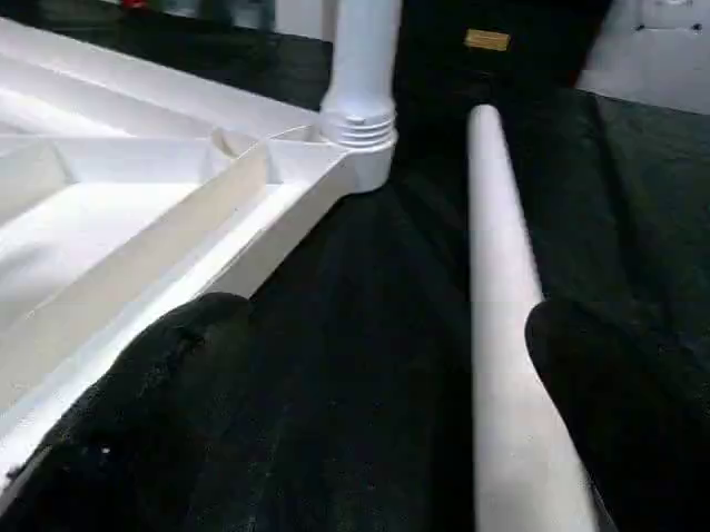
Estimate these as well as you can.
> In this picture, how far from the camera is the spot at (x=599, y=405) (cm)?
7.4
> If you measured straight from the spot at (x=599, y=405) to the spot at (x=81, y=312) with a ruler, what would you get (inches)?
8.0
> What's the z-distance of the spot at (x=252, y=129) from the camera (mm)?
356
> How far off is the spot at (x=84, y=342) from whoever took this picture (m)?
0.197
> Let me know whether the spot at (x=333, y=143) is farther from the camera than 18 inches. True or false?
false
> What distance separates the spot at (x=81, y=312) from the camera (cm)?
19.4
